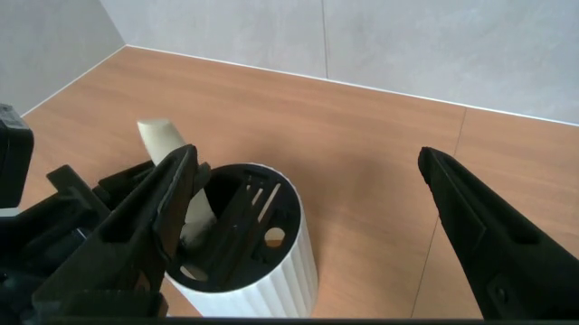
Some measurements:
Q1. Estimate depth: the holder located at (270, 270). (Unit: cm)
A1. The depth is 26.8 centimetres.

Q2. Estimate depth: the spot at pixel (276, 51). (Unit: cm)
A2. The depth is 73.5 centimetres.

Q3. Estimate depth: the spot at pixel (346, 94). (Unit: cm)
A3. The depth is 70.6 centimetres.

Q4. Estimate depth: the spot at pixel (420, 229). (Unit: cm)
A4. The depth is 46.8 centimetres.

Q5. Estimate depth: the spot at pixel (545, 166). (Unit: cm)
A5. The depth is 49.8 centimetres.

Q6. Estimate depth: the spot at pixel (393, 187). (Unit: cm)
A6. The depth is 52.9 centimetres.

